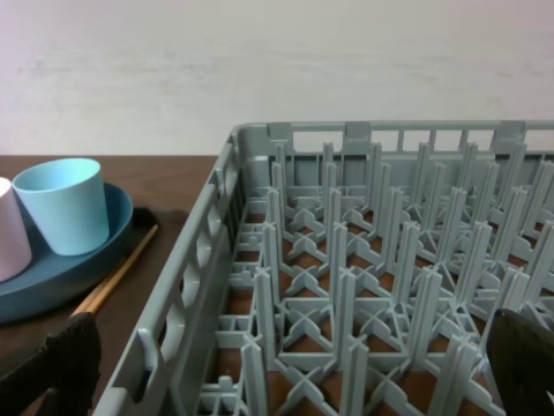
Input: Suppose the light blue cup gets bumped rightward in the photo. Does that move it toward the centre?
Output: Yes.
Input: If a wipe transition reveals the image starting from the left edge, is the gripper revealed after or before the light blue cup?
Output: After.
